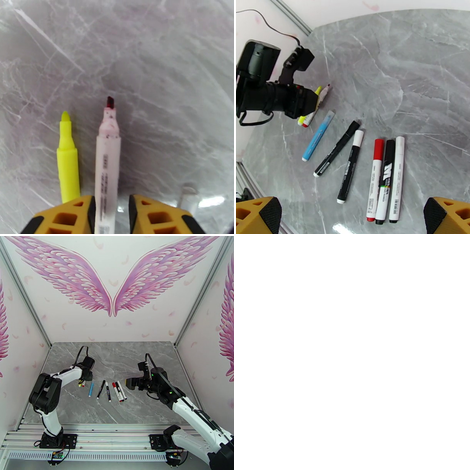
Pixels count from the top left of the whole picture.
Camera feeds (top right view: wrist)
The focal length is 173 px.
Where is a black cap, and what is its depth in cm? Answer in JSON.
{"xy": [390, 146], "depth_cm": 28.7}
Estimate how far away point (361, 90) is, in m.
0.39
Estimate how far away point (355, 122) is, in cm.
34.9
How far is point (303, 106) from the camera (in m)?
0.35
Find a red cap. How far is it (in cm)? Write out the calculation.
Pixel: (378, 146)
Edges: (377, 160), (380, 138)
Span in pixels = sqrt((380 - 377)^2 + (160 - 138)^2) = 22 px
Actual span: about 3.8 cm
Depth = focal length * actual span / span in pixels = 173 * 3.8 / 22 = 29.9 cm
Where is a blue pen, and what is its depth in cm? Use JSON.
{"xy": [318, 136], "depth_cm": 39.3}
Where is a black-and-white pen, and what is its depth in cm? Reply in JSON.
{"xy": [351, 165], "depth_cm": 31.3}
